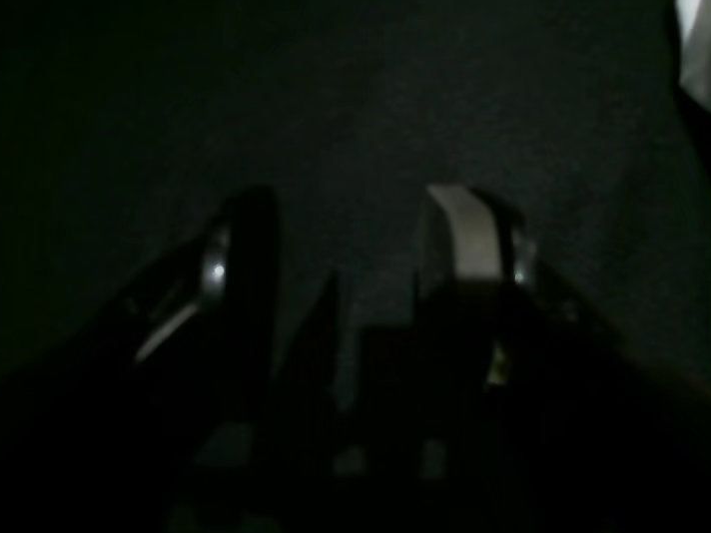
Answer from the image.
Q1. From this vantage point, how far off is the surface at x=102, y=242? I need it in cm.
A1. The depth is 28.0 cm.

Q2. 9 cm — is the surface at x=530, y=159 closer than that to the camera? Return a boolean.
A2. False

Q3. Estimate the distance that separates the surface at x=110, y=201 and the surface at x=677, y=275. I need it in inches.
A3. Somewhere around 10.4 in.

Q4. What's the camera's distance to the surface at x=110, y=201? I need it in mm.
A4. About 290 mm from the camera.

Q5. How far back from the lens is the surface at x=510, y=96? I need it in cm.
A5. I'd estimate 22.6 cm.

